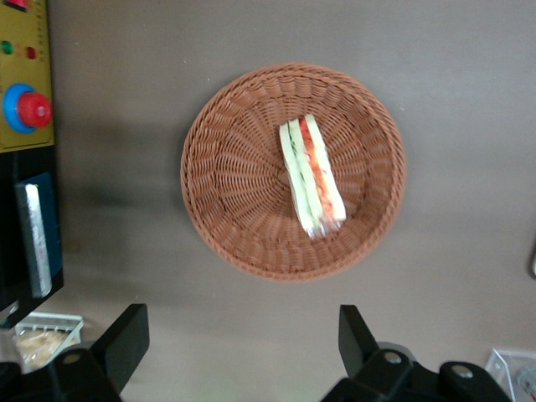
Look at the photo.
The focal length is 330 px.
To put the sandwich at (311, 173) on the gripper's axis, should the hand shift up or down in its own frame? up
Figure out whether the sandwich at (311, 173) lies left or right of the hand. right
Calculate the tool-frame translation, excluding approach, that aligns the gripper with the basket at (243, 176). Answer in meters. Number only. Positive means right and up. -0.025, 0.043
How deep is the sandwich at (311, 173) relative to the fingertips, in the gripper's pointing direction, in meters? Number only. 0.232
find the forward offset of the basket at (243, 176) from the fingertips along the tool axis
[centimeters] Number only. 31.5
